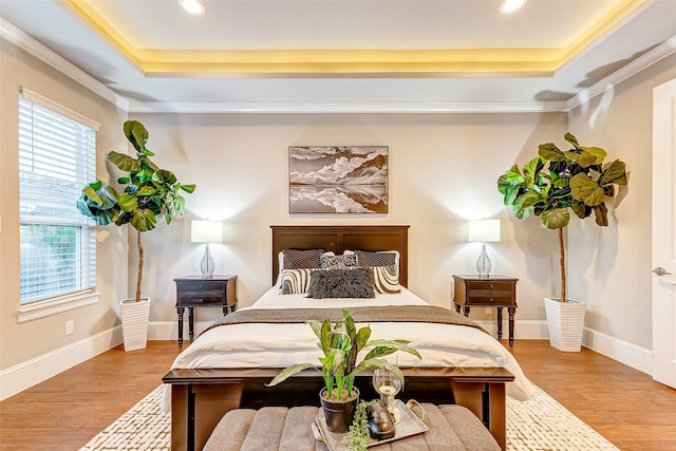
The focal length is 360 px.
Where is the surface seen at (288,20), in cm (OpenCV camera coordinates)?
(-41, -169, 298)

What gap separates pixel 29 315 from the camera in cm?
285

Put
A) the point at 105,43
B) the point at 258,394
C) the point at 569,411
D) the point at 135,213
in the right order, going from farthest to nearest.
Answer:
1. the point at 135,213
2. the point at 105,43
3. the point at 569,411
4. the point at 258,394

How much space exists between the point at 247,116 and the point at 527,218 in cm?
350

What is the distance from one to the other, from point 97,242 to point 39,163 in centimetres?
99

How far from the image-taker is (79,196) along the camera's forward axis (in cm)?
348

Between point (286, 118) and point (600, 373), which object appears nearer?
point (600, 373)

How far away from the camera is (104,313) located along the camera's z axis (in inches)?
150

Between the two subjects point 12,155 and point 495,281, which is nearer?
point 12,155

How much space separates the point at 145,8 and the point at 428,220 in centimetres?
340

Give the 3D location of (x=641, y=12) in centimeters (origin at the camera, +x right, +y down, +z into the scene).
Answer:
(213, -150, 253)

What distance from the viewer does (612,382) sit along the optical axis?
2.94 metres

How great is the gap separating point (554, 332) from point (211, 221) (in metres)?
3.90

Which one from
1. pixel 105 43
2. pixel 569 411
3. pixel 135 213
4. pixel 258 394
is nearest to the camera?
pixel 258 394

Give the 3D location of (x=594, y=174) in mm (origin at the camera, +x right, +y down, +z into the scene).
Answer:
(2582, -511, 3633)

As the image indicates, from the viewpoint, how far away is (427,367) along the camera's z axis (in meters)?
1.96

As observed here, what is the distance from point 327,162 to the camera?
427 cm

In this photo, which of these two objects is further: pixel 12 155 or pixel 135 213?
pixel 135 213

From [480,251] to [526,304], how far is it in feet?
2.68

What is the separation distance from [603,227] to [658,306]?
99cm

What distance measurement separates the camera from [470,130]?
169 inches

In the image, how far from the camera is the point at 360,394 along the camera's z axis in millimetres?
1896

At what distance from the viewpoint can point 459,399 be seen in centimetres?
189
